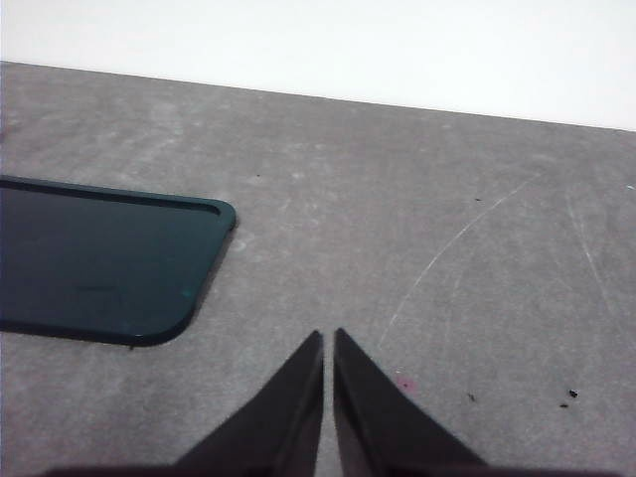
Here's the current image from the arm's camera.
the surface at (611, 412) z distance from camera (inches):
9.8
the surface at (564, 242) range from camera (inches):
15.6
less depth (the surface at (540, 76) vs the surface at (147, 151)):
surface at (147, 151)
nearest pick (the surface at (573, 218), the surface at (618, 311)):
surface at (618, 311)
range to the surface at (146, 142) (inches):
19.3
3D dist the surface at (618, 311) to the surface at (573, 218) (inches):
5.4
